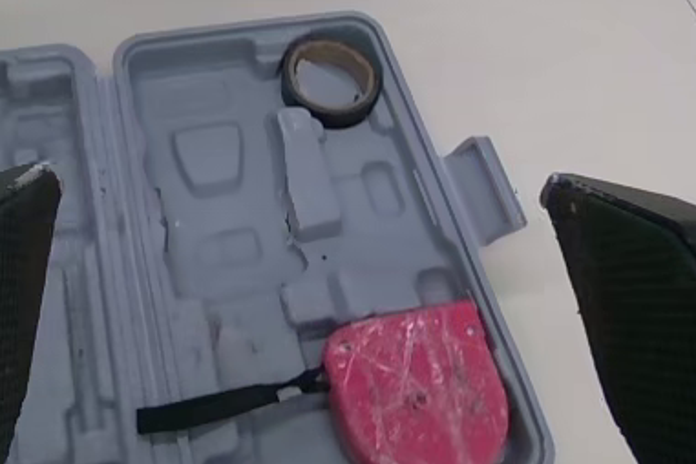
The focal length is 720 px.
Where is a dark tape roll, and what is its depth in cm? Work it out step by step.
Pixel: (322, 52)
Opposite edges: (284, 55), (374, 106)
Apparent size = √((374 − 284)² + (106 − 55)²) = 103 px
Actual size ≈ 4.4 cm
Depth = focal length × actual size / apparent size = 720 × 4.4 / 103 = 30.8 cm
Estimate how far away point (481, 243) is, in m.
0.268
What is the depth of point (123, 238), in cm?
26.1
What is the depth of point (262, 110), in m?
0.303
